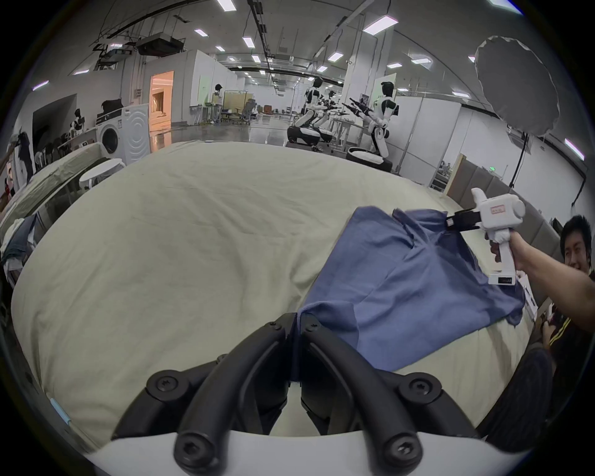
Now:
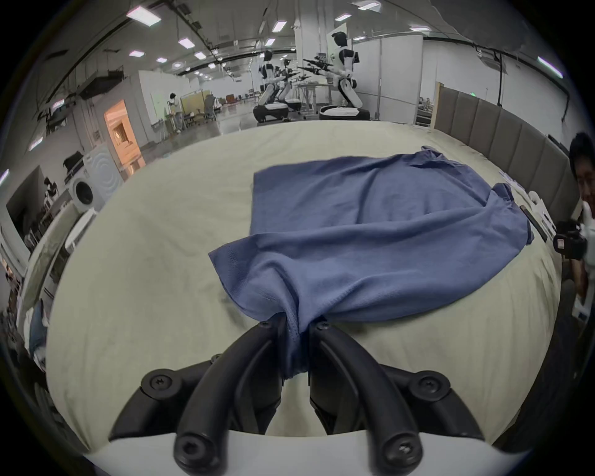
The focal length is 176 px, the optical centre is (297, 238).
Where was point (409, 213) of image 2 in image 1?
[413, 252]
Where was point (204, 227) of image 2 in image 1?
[261, 216]
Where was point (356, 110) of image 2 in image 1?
[381, 159]
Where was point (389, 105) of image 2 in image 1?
[411, 162]
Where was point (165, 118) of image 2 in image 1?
[204, 105]
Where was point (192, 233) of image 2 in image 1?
[249, 216]
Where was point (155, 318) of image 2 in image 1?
[208, 271]
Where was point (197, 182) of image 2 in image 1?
[248, 178]
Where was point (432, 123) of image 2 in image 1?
[446, 189]
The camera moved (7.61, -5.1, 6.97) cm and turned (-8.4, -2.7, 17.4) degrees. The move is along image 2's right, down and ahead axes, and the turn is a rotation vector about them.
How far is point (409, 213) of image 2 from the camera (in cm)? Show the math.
In image 1: (413, 252)
Lens distortion: too large to triangulate
Depth ≈ 21.5 cm
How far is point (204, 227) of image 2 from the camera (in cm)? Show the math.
In image 1: (261, 216)
Lens distortion: too large to triangulate
Depth ≈ 25.1 cm
